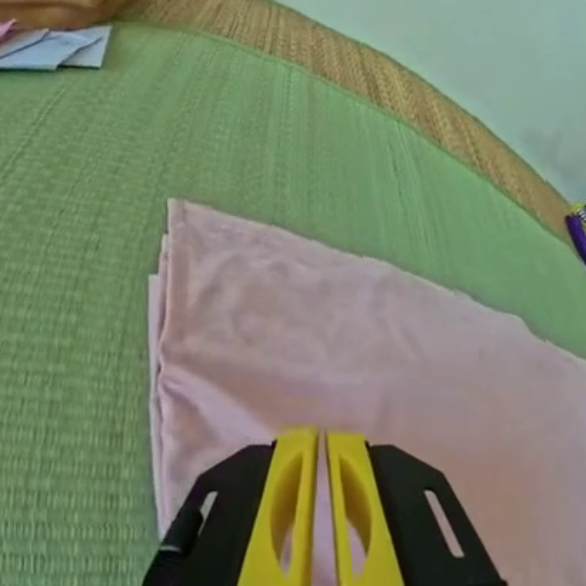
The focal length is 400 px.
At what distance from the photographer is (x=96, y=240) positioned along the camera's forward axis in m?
0.377

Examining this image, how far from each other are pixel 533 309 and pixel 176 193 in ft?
2.320

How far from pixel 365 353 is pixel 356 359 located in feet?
0.058

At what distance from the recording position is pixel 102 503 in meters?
0.244

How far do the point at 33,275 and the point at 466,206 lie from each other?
2.607 feet

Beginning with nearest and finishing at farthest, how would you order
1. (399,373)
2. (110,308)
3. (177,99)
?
(110,308) < (399,373) < (177,99)

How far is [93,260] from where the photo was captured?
0.364 metres

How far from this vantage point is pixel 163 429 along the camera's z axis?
0.906ft

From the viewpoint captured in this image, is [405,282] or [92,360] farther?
[405,282]

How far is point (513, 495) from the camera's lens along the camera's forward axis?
42.3 cm

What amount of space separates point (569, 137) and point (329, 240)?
1343 mm

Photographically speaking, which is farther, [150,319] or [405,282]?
[405,282]

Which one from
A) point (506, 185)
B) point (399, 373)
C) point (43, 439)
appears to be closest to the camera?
point (43, 439)

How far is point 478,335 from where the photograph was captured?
0.572 m

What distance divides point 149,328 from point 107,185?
0.611 feet

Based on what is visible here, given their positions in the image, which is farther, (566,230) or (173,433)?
(566,230)

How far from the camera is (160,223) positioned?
0.424 metres

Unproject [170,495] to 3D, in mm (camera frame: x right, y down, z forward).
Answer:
(-89, 134, 248)

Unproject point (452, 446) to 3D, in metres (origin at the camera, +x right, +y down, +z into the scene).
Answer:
(0.186, 0.167, 0.415)

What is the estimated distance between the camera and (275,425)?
32.3cm

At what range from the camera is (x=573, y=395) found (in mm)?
651

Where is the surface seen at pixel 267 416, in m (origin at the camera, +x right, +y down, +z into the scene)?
(-0.022, 0.102, 0.327)

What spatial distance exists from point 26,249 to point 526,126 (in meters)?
1.526
